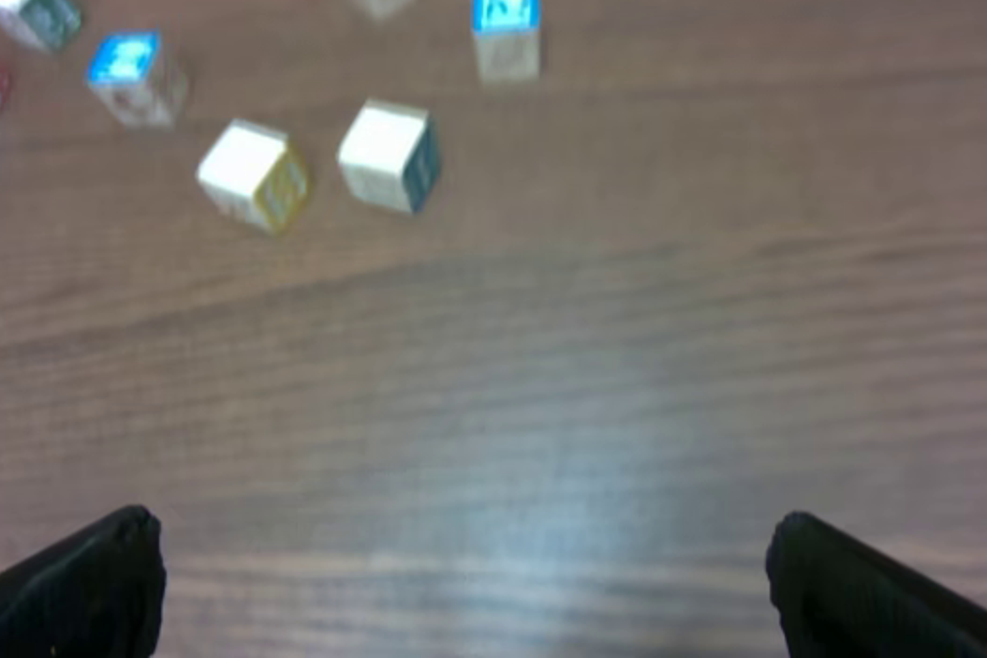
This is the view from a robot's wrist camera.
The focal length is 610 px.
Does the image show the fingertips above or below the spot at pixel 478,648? above
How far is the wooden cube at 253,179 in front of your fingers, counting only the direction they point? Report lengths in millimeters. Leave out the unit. 185
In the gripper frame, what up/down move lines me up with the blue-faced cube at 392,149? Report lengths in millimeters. up by 30
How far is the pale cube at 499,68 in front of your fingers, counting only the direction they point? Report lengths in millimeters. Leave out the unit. 252
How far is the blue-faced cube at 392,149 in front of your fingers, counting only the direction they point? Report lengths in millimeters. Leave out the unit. 191
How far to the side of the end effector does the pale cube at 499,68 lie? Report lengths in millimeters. right by 8
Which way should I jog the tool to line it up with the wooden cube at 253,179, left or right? left
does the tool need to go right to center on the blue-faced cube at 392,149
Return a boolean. false
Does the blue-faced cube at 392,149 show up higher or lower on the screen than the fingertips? higher
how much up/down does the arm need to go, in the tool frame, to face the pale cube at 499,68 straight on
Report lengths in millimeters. up by 59
